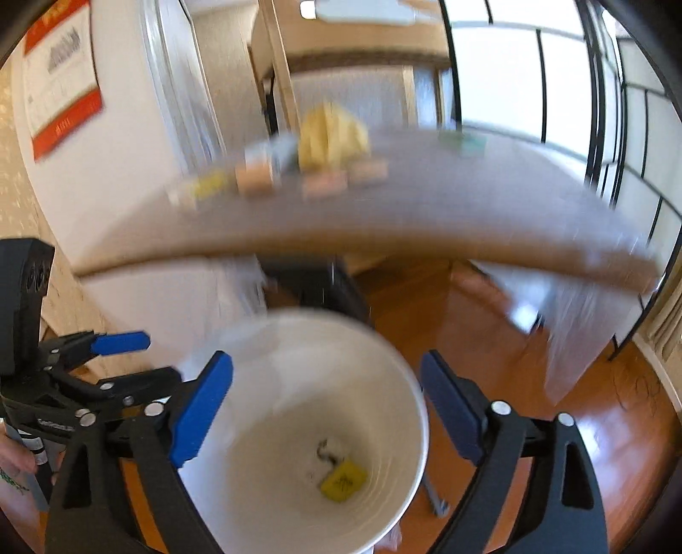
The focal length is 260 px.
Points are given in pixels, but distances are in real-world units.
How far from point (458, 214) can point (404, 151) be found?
6.27 inches

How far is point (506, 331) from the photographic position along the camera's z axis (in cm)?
121.4

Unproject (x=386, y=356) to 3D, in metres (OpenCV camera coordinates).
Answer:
(0.051, 0.060, 0.220)

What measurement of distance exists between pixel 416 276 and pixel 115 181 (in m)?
1.68

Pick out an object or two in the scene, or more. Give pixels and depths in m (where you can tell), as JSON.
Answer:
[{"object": "bin", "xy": [383, 425]}, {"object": "table", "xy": [426, 204], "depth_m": 0.142}, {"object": "yellow packet", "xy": [343, 482]}, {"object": "red-bordered notice", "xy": [63, 85]}]

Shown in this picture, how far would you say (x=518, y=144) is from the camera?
10.35 inches

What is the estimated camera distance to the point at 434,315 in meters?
1.42

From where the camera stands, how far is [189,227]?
18.8 centimetres

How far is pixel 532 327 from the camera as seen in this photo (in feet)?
3.83

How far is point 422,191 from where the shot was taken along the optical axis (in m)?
0.16

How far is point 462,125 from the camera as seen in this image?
95.5cm

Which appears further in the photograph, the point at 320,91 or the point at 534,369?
the point at 320,91

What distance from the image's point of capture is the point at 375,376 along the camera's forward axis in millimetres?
241

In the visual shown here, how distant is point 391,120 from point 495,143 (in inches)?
109.37

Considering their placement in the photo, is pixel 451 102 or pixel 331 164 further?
pixel 451 102

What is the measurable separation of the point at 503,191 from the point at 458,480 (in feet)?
3.35

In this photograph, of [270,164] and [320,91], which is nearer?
[270,164]

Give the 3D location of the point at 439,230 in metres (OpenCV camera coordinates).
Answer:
(0.058, -0.029, 0.125)
